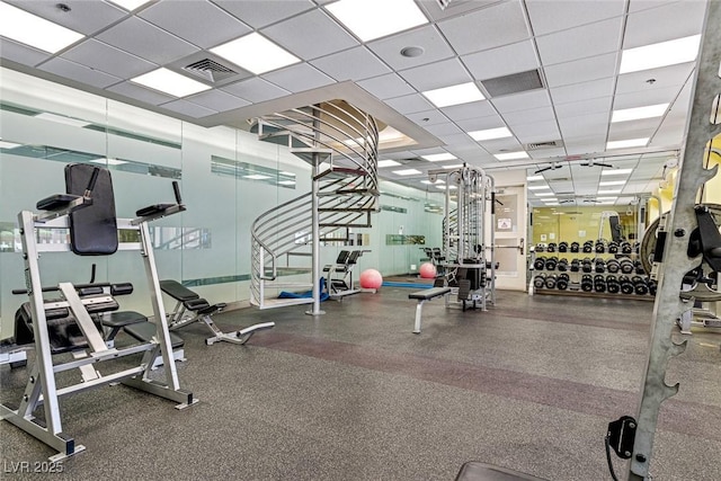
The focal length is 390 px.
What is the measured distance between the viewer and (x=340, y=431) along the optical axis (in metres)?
2.20

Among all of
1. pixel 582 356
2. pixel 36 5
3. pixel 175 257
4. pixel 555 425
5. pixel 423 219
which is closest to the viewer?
pixel 555 425

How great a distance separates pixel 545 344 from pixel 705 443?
2040mm

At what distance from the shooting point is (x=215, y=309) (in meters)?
4.01

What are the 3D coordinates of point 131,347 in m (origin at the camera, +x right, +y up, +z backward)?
(-1.49, -0.70, -2.52)

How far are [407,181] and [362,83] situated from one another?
6.88 meters

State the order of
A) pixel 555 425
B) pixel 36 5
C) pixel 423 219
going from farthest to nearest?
pixel 423 219 > pixel 36 5 > pixel 555 425

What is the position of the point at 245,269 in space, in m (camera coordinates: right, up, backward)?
(-1.94, -0.49, -6.49)

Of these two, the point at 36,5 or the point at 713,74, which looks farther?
the point at 36,5

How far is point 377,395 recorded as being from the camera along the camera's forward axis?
2699 millimetres

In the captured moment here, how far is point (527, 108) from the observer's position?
5.03 m

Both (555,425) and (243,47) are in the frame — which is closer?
(555,425)

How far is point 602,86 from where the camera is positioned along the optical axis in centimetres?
428

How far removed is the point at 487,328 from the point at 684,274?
391cm

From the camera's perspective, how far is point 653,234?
135 inches

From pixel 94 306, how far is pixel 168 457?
1330 mm

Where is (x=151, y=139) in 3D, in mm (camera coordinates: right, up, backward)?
(-2822, 1369, -5227)

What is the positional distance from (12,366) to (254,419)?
8.25ft

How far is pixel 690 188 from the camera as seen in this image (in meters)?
1.15

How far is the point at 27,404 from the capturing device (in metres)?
2.24

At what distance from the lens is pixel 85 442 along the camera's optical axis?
6.90 ft

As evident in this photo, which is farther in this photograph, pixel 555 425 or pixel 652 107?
pixel 652 107

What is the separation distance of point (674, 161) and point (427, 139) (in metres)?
4.12
